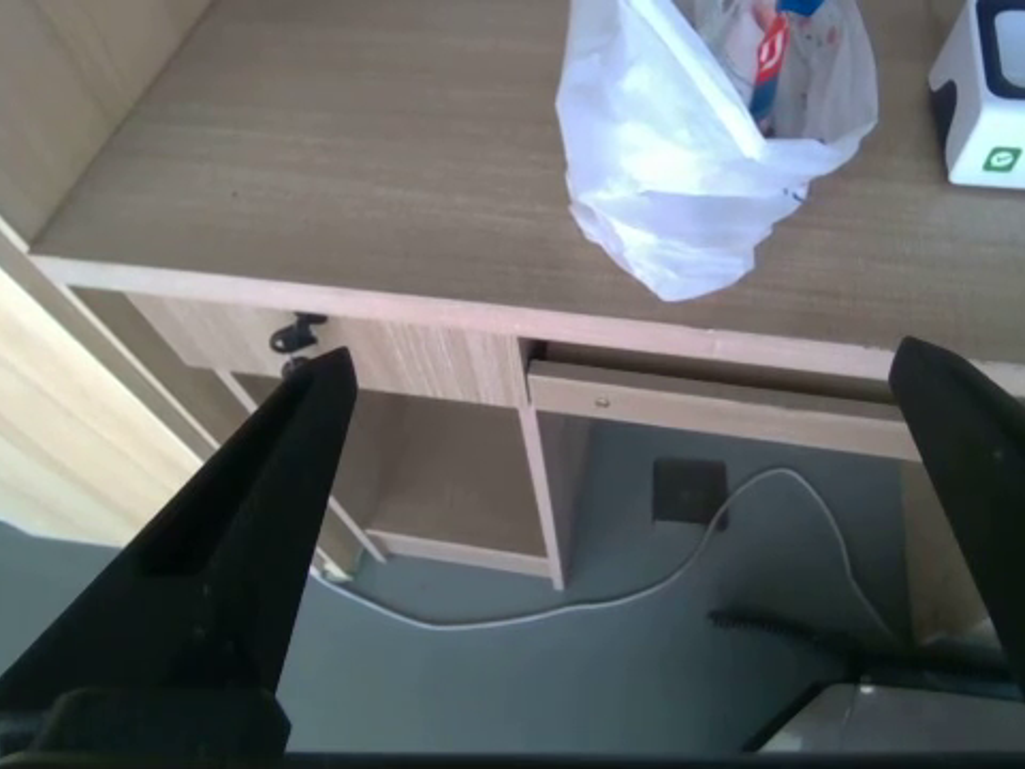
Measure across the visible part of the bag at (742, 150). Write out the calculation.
True size ≈ 15.8 cm
Edge pixels: (566, 150), (855, 150)
Size in pixels = 855 - 566 = 289 px
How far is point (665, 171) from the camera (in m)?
0.325
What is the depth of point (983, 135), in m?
0.413
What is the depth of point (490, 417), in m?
1.052
